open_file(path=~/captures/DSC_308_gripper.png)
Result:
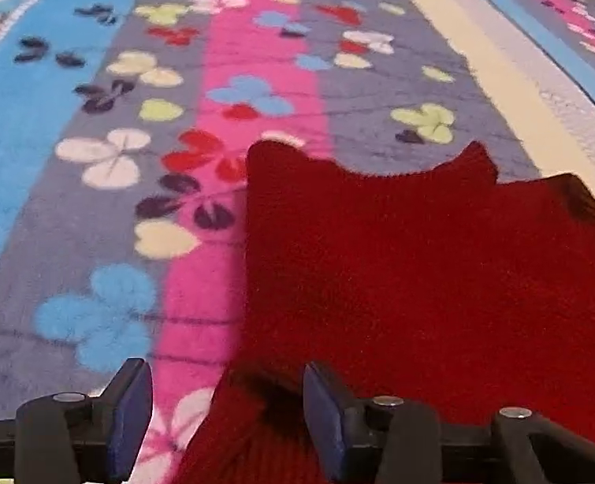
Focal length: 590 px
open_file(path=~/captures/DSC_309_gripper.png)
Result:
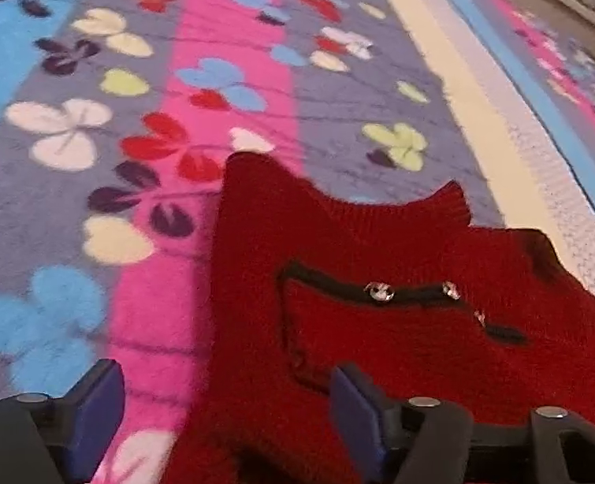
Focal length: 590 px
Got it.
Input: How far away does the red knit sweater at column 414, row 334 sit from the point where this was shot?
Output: 28 cm
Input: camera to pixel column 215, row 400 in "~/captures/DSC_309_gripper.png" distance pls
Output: 24 cm
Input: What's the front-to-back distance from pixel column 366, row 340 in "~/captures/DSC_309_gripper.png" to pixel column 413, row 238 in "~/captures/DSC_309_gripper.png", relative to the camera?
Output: 11 cm
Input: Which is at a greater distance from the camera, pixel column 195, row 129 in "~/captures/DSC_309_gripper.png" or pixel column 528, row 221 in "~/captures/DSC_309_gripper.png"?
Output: Pixel column 528, row 221 in "~/captures/DSC_309_gripper.png"
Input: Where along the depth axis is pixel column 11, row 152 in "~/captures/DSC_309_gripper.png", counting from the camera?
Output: 31 cm
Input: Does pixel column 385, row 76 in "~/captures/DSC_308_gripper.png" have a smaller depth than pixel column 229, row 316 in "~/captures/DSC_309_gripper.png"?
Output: No
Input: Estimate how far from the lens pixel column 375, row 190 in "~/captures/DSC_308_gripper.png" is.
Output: 39 cm
